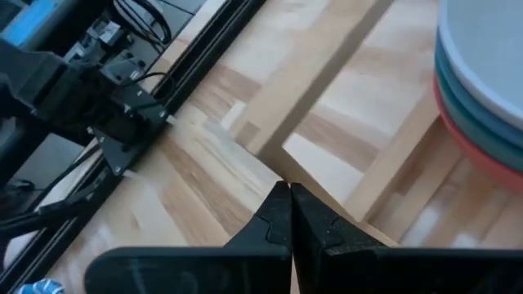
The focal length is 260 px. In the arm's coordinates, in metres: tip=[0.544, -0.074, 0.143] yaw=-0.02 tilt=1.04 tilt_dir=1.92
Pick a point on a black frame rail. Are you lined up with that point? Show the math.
Black frame rail: pixel (196, 45)
Where the gripper would land if it went straight down: (371, 253)
Error right in the picture ≈ -0.216 m
Error up in the picture ≈ 0.365 m
Picture right, in the arm's axes = (cos(yaw), sin(yaw)) = (cos(-0.02), sin(-0.02)) = (1.000, -0.020)
Picture up, in the arm's axes = (-sin(yaw), cos(yaw)) = (0.020, 1.000)
Move = error right × picture right + error up × picture up = -0.216 × (1.000, -0.020) + 0.365 × (0.020, 1.000) = (-0.209, 0.369) m
Target = tip + move = (0.544, -0.074) + (-0.209, 0.369) = (0.335, 0.295) m
Length of the move = √((-0.209)² + 0.369²) = 0.424 m
Lined up (within 0.02 m)? 0.424 ≥ 0.02, so no
